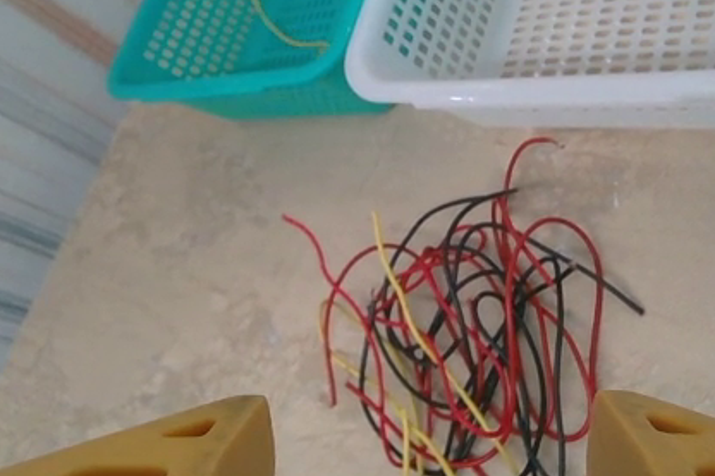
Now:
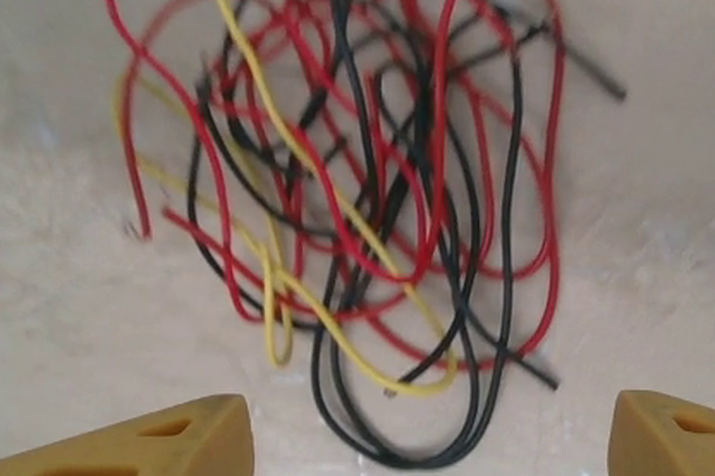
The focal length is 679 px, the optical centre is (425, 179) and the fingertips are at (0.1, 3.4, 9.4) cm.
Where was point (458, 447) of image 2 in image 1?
out of view
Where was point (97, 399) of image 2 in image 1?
out of view
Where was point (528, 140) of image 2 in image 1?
[575, 341]
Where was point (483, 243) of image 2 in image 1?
[548, 413]
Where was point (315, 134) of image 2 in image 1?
[440, 338]
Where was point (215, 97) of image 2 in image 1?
[378, 314]
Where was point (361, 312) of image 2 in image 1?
[469, 462]
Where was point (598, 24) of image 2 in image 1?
[626, 264]
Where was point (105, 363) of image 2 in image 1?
out of view
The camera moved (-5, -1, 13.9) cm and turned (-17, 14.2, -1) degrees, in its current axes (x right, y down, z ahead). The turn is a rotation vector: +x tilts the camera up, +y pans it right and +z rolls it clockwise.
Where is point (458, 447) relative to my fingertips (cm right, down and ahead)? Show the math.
In image 1: out of view, so can't triangulate
Depth ≈ 23.3 cm
Right of the camera = (x − centre x) × depth ÷ focal length = (458 − 425) × 23.3 ÷ 679 = 1.1 cm
Down from the camera = (y − centre y) × depth ÷ focal length = (447 − 179) × 23.3 ÷ 679 = 9.2 cm
Offset = (right, down, depth) − fingertips = (1.1, 9.2, 23.3) − (0.1, 3.4, 9.4) = (1.0, 5.8, 13.9) cm
Between the fingers? no
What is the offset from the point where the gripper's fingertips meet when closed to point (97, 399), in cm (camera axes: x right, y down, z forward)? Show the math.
In image 1: out of view, so can't triangulate
Depth ≈ 28.6 cm
Right of the camera ≈ -14.0 cm
Down from the camera ≈ 9.3 cm
Offset = (right, down, depth) − fingertips = (-14.0, 9.3, 28.6) − (0.1, 3.4, 9.4) = (-14.1, 5.9, 19.2) cm
Between the fingers? no
